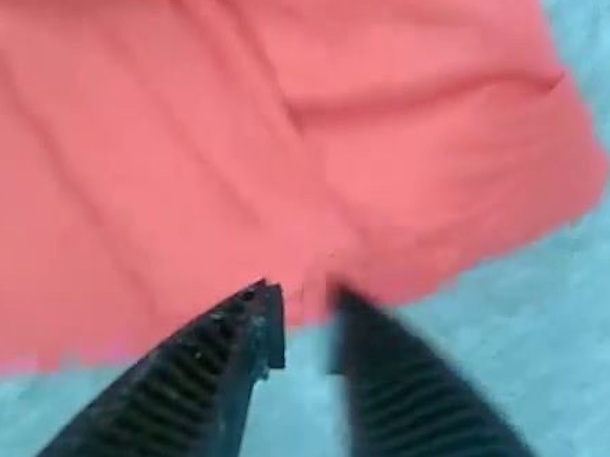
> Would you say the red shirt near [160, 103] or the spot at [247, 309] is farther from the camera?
red shirt near [160, 103]
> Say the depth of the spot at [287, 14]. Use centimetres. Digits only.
17.7
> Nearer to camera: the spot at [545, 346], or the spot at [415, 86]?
spot at [415, 86]
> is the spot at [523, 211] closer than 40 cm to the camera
Yep.
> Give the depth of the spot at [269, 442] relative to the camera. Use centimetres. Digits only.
23.5
